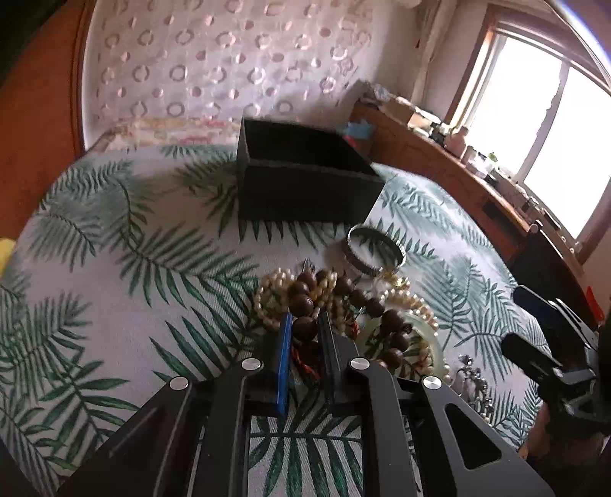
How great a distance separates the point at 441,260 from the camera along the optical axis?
244 millimetres

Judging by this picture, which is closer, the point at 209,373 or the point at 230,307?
the point at 209,373

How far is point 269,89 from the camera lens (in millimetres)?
1563

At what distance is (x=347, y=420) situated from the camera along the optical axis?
0.112m

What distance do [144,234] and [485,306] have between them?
35.8 cm

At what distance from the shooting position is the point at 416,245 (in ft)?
0.816

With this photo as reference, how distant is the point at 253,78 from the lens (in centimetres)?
144.4

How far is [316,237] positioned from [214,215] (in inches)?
3.65

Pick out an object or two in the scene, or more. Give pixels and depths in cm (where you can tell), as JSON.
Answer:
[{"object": "black box", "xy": [302, 180], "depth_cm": 17.8}, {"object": "brown bead bracelet", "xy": [306, 306]}]

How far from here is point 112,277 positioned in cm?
12.5

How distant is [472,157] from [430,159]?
310mm

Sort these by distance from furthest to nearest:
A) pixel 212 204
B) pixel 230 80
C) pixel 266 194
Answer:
pixel 230 80
pixel 212 204
pixel 266 194

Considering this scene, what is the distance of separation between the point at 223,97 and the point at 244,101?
18.0cm

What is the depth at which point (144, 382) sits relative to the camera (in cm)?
9.4

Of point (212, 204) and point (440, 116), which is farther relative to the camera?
point (440, 116)

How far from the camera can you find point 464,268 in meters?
0.251

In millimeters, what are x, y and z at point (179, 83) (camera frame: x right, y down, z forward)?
(-978, -1376, 1242)

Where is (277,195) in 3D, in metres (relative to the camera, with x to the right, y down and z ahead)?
(-0.022, -0.052, 0.183)
